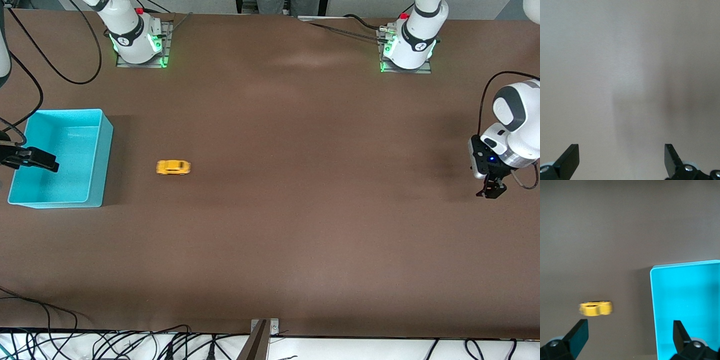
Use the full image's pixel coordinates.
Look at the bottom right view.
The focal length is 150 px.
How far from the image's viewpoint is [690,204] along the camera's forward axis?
1.421 feet

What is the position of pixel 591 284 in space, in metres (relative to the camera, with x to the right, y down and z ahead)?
(-0.134, 0.052, 0.517)

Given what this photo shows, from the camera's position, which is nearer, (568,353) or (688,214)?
(568,353)

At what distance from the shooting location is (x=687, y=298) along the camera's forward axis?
0.49 metres

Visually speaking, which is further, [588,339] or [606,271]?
[588,339]

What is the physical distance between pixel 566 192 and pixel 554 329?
0.49 meters

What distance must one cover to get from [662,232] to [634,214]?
0.345 ft

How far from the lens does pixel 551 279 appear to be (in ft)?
1.74

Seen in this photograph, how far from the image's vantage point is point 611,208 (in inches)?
18.23

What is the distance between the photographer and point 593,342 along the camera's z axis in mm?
560

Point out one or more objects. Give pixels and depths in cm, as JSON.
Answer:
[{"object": "yellow beetle car", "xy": [595, 308], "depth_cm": 50.9}, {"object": "brown worktop", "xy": [614, 225], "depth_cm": 47.1}, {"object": "turquoise bin", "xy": [695, 304], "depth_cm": 48.7}]

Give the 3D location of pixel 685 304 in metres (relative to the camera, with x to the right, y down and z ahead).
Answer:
(0.193, 0.121, 0.491)

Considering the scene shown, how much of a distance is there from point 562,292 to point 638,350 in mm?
355

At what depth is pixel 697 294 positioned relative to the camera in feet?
1.57

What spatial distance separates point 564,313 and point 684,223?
523 millimetres

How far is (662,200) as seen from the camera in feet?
1.45

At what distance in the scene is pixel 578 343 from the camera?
0.13 m
